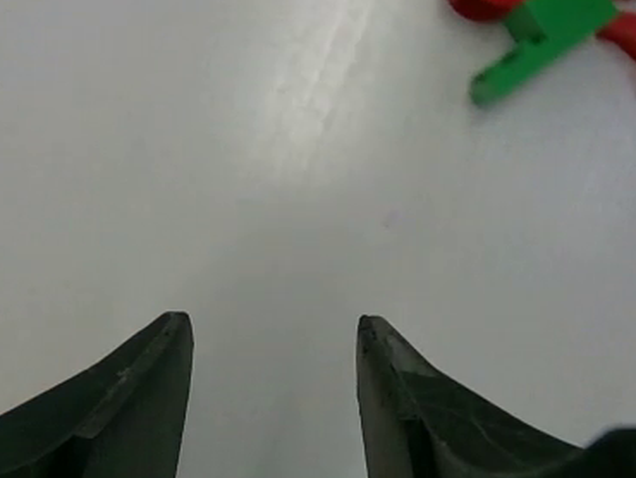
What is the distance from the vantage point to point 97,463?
82 millimetres

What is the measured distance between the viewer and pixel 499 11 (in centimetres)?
29.7

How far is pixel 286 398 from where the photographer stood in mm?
322

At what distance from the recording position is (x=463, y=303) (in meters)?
0.323

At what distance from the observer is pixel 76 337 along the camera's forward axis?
31.5cm

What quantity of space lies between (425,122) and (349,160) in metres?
0.039

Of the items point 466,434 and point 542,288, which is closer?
point 466,434

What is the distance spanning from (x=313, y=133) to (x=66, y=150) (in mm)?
116

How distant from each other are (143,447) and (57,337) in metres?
0.230

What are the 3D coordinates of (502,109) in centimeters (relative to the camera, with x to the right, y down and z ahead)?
(8.6, -6.1, 31.8)

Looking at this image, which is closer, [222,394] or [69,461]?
[69,461]

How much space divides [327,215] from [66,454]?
248 millimetres

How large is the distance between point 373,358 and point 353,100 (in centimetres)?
21.5

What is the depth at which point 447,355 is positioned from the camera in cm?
32.4

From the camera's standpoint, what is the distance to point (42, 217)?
0.311 metres

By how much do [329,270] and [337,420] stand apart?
73 mm

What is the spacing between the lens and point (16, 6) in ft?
1.000

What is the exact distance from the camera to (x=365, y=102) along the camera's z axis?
0.315 metres

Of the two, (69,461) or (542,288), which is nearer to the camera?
(69,461)

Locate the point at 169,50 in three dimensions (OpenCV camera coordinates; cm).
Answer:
(-6.9, -8.7, 30.9)

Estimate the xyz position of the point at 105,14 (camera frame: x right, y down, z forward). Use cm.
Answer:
(-9.8, -10.3, 30.7)
